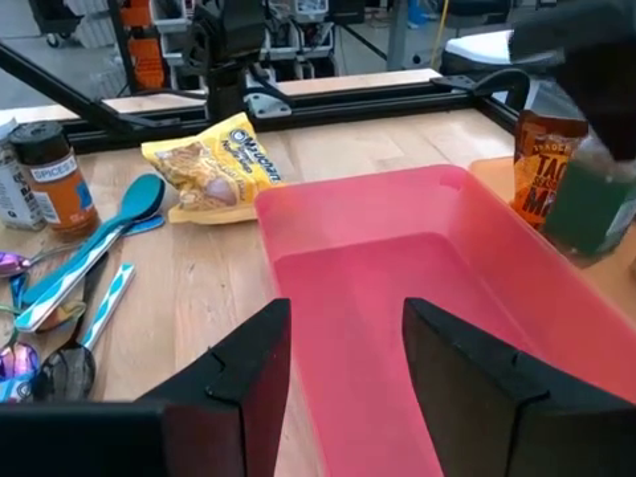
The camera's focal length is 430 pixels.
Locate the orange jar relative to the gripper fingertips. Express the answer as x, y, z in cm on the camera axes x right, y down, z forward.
-22.9, -10.2, 24.2
